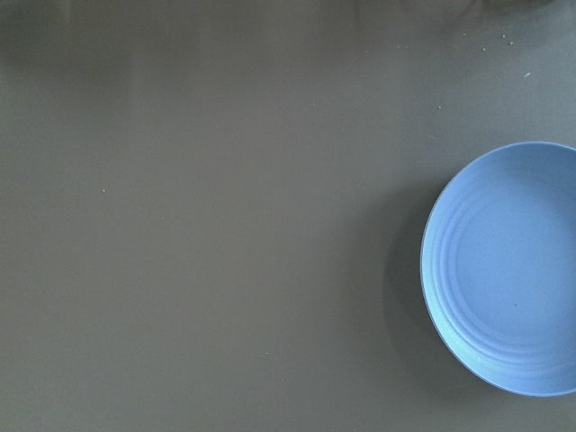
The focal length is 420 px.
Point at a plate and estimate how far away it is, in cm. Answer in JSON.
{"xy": [499, 254], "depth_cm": 39.0}
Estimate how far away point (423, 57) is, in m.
0.40
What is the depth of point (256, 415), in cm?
36.3
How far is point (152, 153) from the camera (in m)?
0.37
